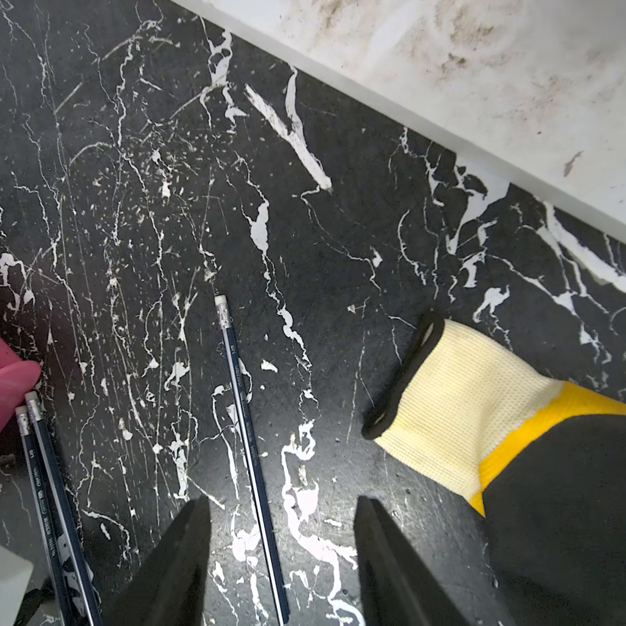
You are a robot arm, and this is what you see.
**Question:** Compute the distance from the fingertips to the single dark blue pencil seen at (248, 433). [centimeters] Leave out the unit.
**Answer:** 12.1

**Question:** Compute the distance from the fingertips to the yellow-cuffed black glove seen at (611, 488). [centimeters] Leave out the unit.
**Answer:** 15.9

